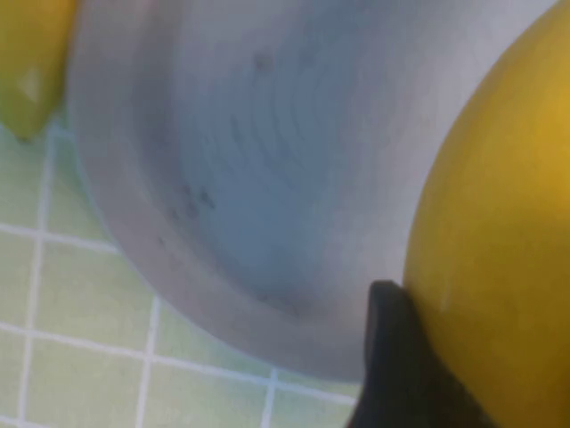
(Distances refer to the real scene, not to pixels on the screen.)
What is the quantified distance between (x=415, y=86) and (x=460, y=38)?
0.021 meters

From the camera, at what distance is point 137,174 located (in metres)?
0.192

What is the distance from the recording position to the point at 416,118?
0.187m

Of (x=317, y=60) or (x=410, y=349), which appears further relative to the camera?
(x=317, y=60)

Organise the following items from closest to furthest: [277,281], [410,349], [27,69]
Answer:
[410,349] < [27,69] < [277,281]

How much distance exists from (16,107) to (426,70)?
135 mm

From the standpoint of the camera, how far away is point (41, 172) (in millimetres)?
204

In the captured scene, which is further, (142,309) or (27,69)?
(142,309)

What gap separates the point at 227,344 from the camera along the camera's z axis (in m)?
0.195

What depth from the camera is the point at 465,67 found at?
0.183 metres

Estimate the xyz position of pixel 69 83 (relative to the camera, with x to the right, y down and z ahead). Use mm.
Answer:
(-71, -47, 181)

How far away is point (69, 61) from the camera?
177 millimetres

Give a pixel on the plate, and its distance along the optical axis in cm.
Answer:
(250, 160), 19.3 cm

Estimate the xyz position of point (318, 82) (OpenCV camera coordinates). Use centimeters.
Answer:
(1.2, -5.0, 18.8)

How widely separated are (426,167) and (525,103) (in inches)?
3.60

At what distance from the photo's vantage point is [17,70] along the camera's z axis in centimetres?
16.9

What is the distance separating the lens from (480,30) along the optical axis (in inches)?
7.14
